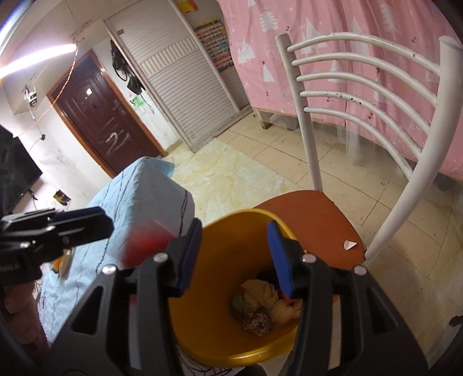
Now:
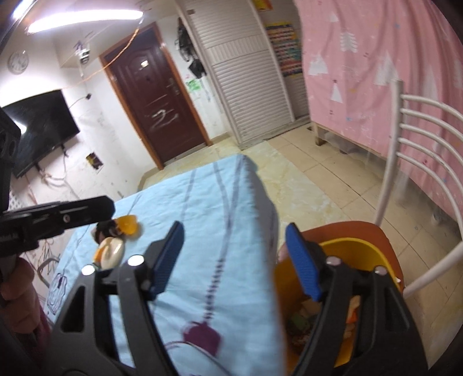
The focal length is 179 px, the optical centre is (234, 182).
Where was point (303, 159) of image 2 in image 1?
[252, 146]
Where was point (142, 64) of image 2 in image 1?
[87, 93]
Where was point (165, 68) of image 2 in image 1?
[108, 91]
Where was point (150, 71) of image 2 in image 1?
[95, 98]
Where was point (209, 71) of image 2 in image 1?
[145, 85]
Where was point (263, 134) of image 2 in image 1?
[210, 132]
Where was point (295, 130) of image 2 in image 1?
[242, 120]
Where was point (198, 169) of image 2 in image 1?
[113, 180]
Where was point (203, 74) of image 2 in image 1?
[142, 89]
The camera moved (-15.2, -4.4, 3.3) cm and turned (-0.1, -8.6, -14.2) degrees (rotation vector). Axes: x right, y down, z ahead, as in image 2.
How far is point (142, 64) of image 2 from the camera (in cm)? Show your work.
Match in image 1: (87, 93)
Lens distortion: too large to triangulate
Depth by eye ~ 177.7 cm
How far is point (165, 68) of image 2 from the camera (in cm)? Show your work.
Match in image 1: (108, 91)
Lens distortion: too large to triangulate
Depth by eye ~ 189.2 cm
